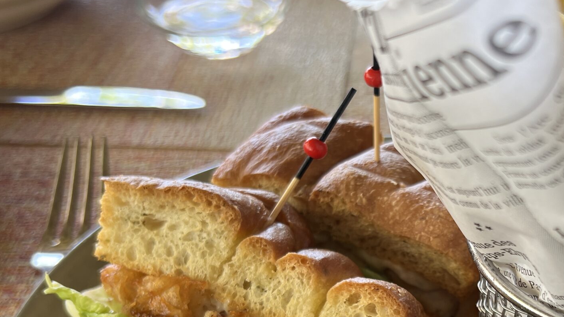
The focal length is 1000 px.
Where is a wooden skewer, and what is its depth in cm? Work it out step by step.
Pixel: (309, 159)
Edge pixels: (267, 225), (354, 88)
Apparent size = sqrt((354 - 267)**2 + (225 - 88)**2) = 162 px
Physical size ~ 5.7 cm
Distance = focal length * physical size / apparent size = 1000 * 5.7 / 162 = 35.2 cm
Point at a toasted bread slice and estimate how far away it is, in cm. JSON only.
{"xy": [271, 274], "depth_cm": 33.9}
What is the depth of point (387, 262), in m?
0.38
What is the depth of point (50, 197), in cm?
46.2
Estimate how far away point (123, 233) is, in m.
0.36
